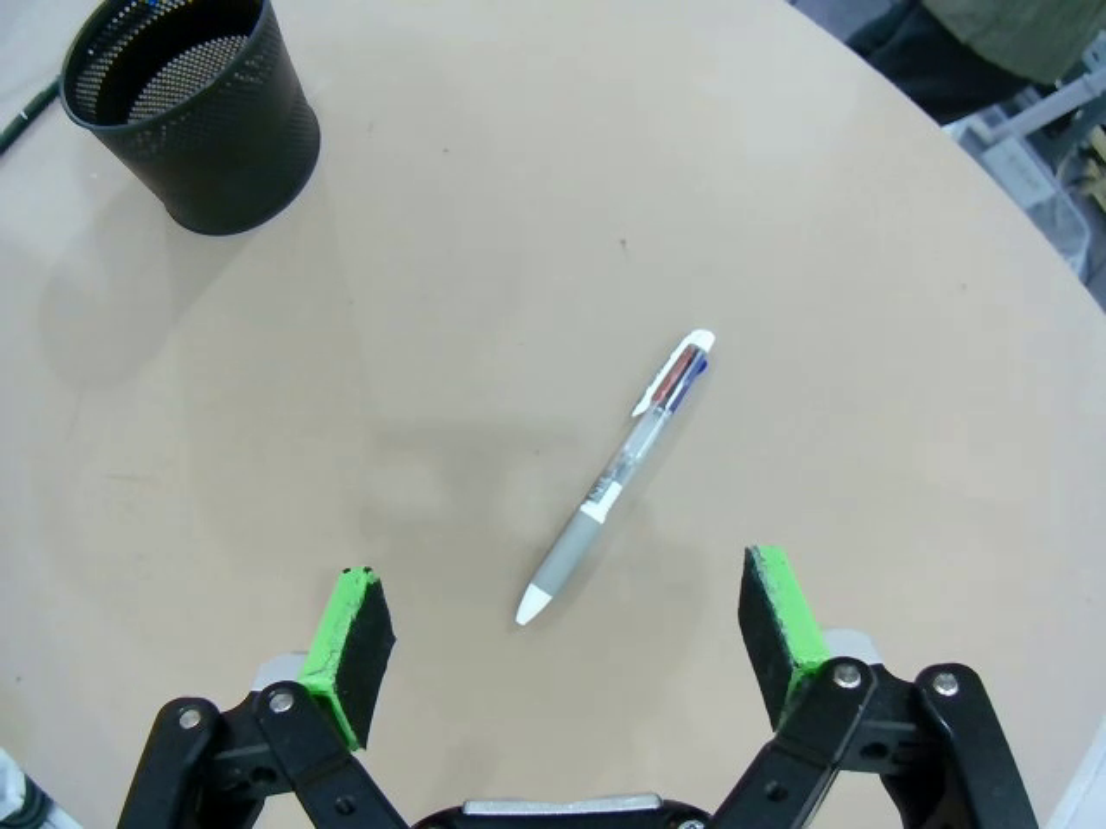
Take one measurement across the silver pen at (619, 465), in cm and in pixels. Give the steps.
True span ~ 14.2 cm
Endpoints: (517, 624), (707, 331)
Apparent span = sqrt((707 - 517)**2 + (624 - 331)**2) = 349 px
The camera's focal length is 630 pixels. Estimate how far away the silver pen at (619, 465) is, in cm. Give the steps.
Depth = focal length * true span / apparent span = 630 * 14.2 / 349 = 25.6 cm
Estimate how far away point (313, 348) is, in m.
0.240
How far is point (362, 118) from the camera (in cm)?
25.1
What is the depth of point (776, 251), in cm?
27.1
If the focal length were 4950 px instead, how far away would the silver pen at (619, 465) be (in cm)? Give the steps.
Depth = focal length * true span / apparent span = 4950 * 14.2 / 349 = 201.4 cm
